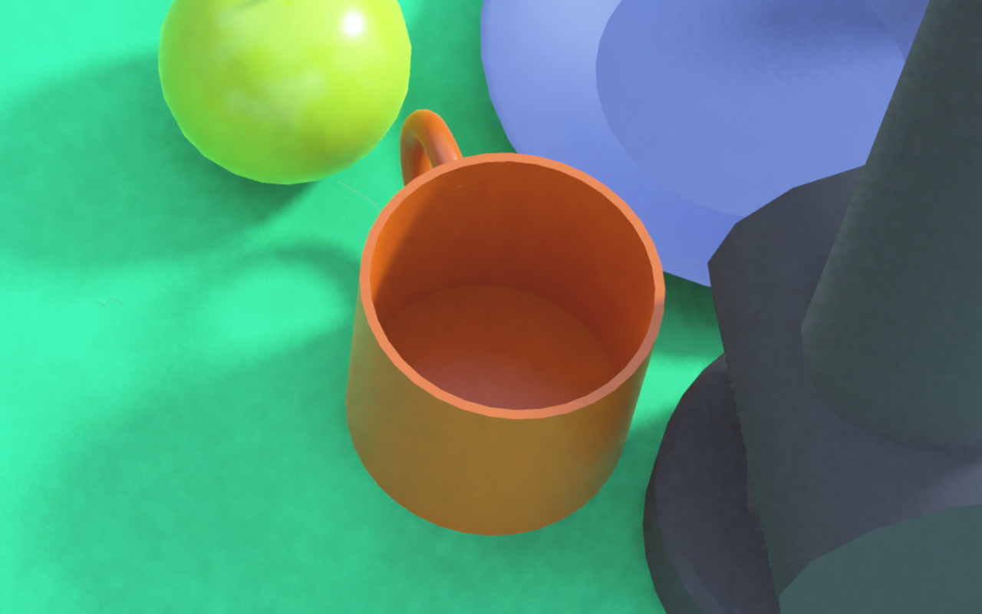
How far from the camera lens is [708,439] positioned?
2.955 ft

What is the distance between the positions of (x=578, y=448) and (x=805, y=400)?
9.2 cm

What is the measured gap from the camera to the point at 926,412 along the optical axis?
0.77 meters

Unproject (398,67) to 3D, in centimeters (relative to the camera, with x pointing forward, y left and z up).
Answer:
(93.6, 3.0, 7.7)

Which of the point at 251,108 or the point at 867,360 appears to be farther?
the point at 251,108

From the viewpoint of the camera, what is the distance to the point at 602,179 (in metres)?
0.97

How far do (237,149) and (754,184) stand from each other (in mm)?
180

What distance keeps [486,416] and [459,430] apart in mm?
15

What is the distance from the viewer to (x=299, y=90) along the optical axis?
35.99 inches

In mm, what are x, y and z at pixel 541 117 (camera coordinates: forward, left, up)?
(976, -17, 64)

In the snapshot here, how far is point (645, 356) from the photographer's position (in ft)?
2.83

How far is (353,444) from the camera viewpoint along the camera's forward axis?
36.49 inches

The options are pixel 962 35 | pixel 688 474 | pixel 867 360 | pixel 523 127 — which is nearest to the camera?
pixel 962 35

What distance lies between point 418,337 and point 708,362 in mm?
96

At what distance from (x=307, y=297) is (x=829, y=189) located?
20.1 centimetres

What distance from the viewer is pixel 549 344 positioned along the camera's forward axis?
0.95m

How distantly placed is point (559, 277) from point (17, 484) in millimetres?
185

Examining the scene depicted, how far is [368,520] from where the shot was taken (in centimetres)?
91.5

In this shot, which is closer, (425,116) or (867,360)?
(867,360)

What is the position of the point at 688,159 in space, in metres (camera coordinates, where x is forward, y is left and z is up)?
(0.988, -0.067, 0.050)

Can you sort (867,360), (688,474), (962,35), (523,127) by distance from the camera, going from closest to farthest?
(962,35) → (867,360) → (688,474) → (523,127)

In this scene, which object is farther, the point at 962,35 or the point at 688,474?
the point at 688,474

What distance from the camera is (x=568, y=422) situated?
0.86m
